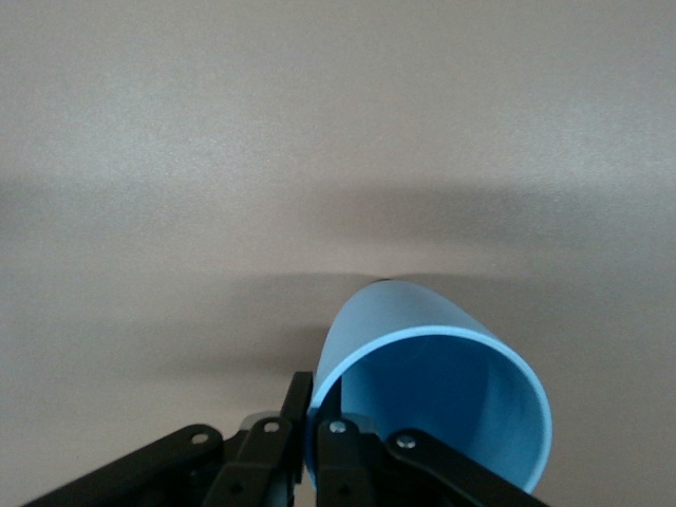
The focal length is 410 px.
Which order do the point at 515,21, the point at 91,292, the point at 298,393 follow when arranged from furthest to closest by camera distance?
the point at 91,292 → the point at 515,21 → the point at 298,393

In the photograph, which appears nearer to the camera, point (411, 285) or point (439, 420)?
point (439, 420)

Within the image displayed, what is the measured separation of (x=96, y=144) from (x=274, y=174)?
0.094 metres

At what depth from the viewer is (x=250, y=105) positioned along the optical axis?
0.210 meters

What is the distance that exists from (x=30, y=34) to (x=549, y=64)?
262 mm

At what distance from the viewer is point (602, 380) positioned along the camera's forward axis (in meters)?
0.239

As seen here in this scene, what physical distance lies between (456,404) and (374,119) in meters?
0.144

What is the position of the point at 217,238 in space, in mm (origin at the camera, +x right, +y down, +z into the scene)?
(-67, -11, 222)

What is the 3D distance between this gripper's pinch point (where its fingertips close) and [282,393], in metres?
0.079

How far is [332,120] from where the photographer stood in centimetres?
21.2

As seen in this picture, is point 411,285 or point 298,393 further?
point 411,285

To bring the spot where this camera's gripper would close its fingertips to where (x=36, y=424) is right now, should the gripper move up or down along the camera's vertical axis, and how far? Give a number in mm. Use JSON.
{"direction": "down", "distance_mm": 36}

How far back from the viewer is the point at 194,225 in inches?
8.69

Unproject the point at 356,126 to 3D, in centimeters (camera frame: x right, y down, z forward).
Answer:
(0.8, -6.9, 21.3)

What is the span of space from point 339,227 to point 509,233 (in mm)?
93

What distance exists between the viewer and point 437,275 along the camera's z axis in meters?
0.227

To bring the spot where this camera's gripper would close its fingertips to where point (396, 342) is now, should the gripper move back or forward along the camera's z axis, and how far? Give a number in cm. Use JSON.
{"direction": "forward", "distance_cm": 6.1}

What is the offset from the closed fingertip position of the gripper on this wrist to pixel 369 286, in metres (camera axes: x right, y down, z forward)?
(0.025, -0.047, 0.057)

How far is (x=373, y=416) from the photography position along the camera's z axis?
0.188 m

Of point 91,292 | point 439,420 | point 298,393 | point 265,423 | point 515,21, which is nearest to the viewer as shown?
point 265,423

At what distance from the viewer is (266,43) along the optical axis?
20.5 cm

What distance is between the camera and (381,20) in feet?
0.668

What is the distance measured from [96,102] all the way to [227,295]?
0.120 m

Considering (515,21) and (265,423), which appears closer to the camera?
(265,423)

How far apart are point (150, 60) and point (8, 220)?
0.379 ft

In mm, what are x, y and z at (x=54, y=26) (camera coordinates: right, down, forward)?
(-143, -115, 203)

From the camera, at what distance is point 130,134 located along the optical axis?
0.695 ft
